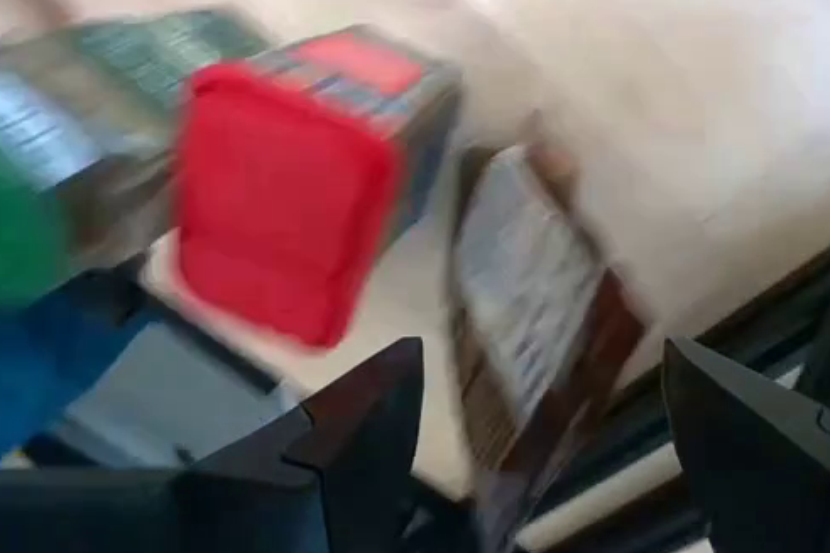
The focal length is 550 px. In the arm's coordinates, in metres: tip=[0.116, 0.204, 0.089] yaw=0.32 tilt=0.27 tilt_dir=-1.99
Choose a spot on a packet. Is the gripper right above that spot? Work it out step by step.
Packet: pixel (523, 327)
Spot straight below the gripper: (544, 346)
Offset right in the picture: about -0.004 m
Offset up in the picture: about -0.001 m
Picture right, in the arm's axes = (cos(yaw), sin(yaw)) = (cos(0.32), sin(0.32)) = (0.949, 0.315)
Picture up, in the arm's axes = (-sin(yaw), cos(yaw)) = (-0.315, 0.949)
Move = offset right * picture right + offset up * picture up = -0.004 * (0.949, 0.315) + (-0.001) * (-0.315, 0.949) = (-0.003, -0.002) m
New position = tip + move = (0.116, 0.204) + (-0.003, -0.002) = (0.113, 0.202) m
Length of the move = sqrt((-0.003)^2 + (-0.002)^2) = 0.004 m
Lined up (within 0.02 m)? 0.004 < 0.02, so yes
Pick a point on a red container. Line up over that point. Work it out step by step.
Red container: pixel (294, 176)
Spot straight below the gripper: (544, 346)
Offset right in the picture: about -0.058 m
Offset up in the picture: about 0.026 m
Picture right, in the arm's axes = (cos(yaw), sin(yaw)) = (cos(0.32), sin(0.32)) = (0.949, 0.315)
Picture up, in the arm's axes = (-sin(yaw), cos(yaw)) = (-0.315, 0.949)
Move = offset right * picture right + offset up * picture up = -0.058 * (0.949, 0.315) + 0.026 * (-0.315, 0.949) = (-0.063, 0.006) m
New position = tip + move = (0.116, 0.204) + (-0.063, 0.006) = (0.053, 0.210) m
Length of the move = sqrt((-0.063)^2 + 0.006^2) = 0.063 m
Already lined up (within 0.02 m)? 0.063 >= 0.02, so no
